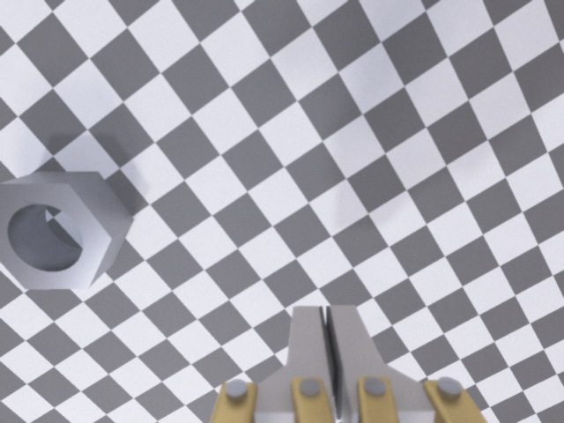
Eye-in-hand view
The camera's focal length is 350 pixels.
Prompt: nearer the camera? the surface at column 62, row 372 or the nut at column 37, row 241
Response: nut at column 37, row 241

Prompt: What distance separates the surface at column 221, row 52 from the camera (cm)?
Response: 12.0

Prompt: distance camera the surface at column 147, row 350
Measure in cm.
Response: 15.7

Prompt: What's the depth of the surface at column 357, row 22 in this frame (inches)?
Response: 4.6

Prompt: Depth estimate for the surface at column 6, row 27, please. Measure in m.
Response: 0.117

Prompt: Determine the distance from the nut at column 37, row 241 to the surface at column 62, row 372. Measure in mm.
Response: 70

